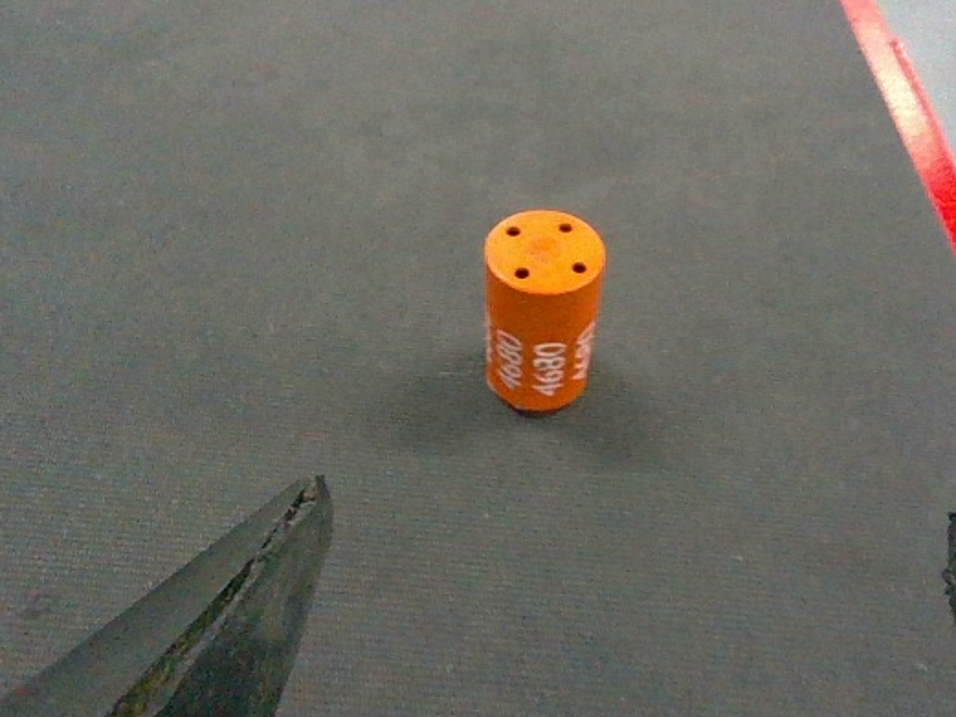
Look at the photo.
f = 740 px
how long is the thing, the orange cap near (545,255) Around 0.083 metres
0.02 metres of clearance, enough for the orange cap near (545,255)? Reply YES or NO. NO
